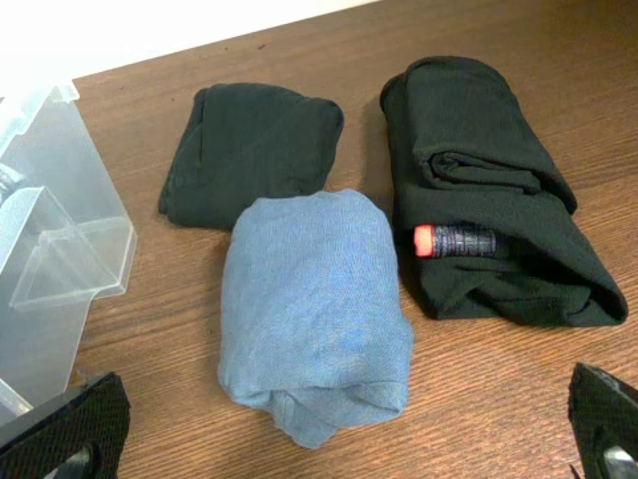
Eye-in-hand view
(1) Is it left or right that the dark cloth at (475,173) needs to move in order to be horizontally centred in the image?
Solution: Left.
(2) State whether the light-blue cloth at (315,347) lies to the right or left of the dark cloth at (475,173) as seen in the image.
Solution: Left.
(3) is the light-blue cloth at (315,347) less than 0.2 m across
Solution: Yes.
(4) Compared with the light-blue cloth at (315,347), is the dark cloth at (475,173) down or up in the picture?
Solution: Up.
